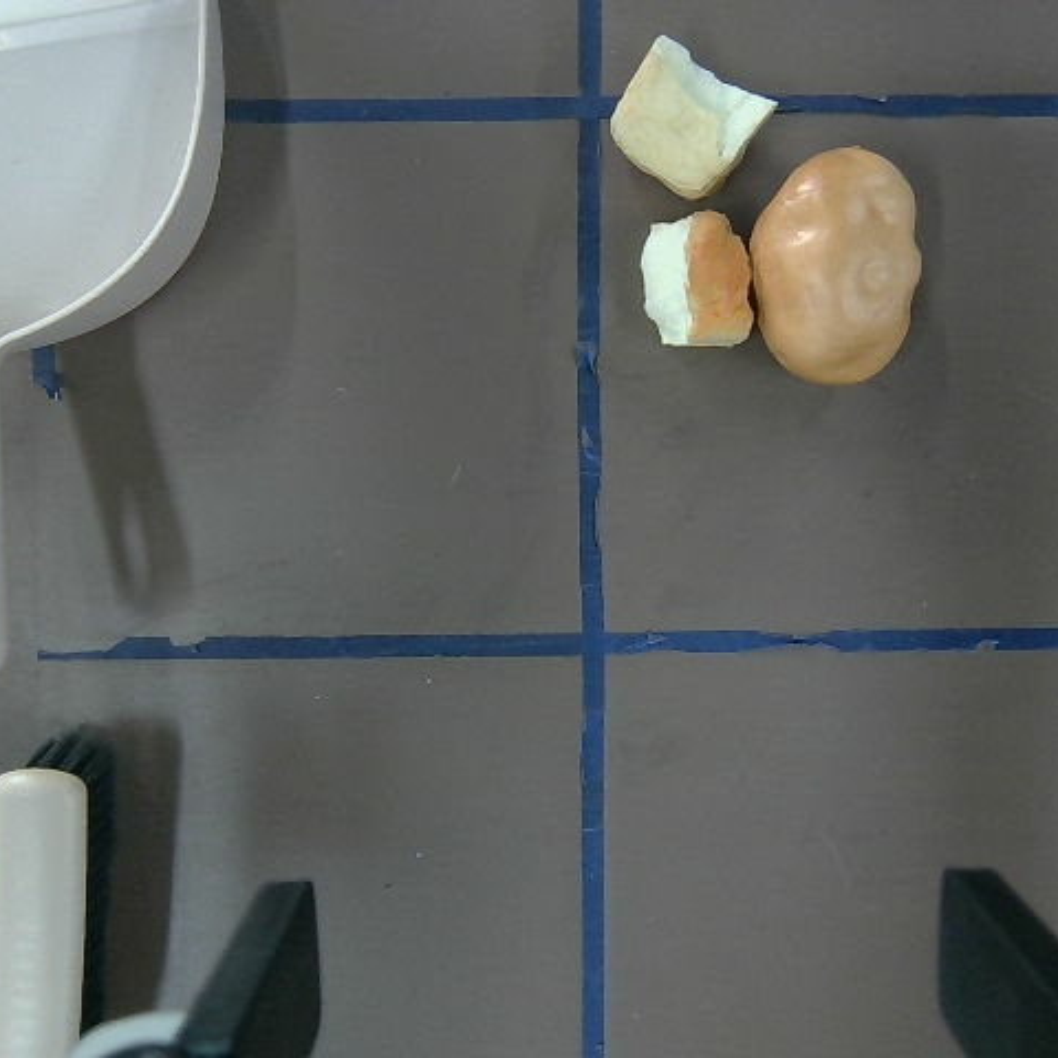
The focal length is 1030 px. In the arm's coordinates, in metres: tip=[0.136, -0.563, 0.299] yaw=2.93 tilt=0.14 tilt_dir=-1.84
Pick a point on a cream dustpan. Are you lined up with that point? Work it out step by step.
Cream dustpan: at (27, 144)
Spot straight below the gripper: (568, 675)
Gap right in the picture ≈ -0.236 m
Gap up in the picture ≈ 0.240 m
Picture right, in the arm's axes = (cos(yaw), sin(yaw)) = (cos(2.93), sin(2.93)) = (-0.978, 0.210)
Picture up, in the arm's axes = (-sin(yaw), cos(yaw)) = (-0.210, -0.978)
Move = gap right × picture right + gap up × picture up = -0.236 × (-0.978, 0.210) + 0.240 × (-0.210, -0.978) = (0.180, -0.284) m
Target = tip + move = (0.136, -0.563) + (0.180, -0.284) = (0.316, -0.847) m
Distance to move = √(0.180² + (-0.284)²) = 0.336 m
Lined up (within 0.02 m)? 0.336 ≥ 0.02, so no
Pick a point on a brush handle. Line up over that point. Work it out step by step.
Brush handle: at (38, 805)
Spot straight below the gripper: (568, 675)
Gap right in the picture ≈ -0.215 m
Gap up in the picture ≈ -0.042 m
Picture right, in the arm's axes = (cos(yaw), sin(yaw)) = (cos(2.93), sin(2.93)) = (-0.978, 0.210)
Picture up, in the arm's axes = (-sin(yaw), cos(yaw)) = (-0.210, -0.978)
Move = gap right × picture right + gap up × picture up = -0.215 × (-0.978, 0.210) + (-0.042) × (-0.210, -0.978) = (0.219, -0.004) m
Target = tip + move = (0.136, -0.563) + (0.219, -0.004) = (0.355, -0.567) m
Distance to move = √(0.219² + (-0.004)²) = 0.219 m
Lined up before the move (within 0.02 m)? 0.219 ≥ 0.02, so no
